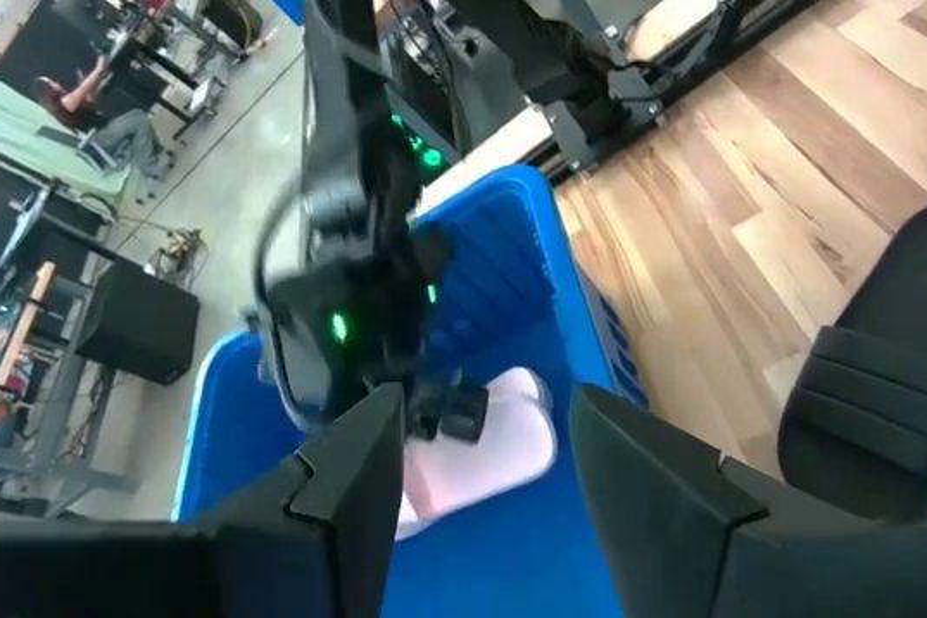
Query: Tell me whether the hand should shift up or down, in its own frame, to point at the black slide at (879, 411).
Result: down
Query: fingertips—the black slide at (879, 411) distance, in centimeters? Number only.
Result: 37.5
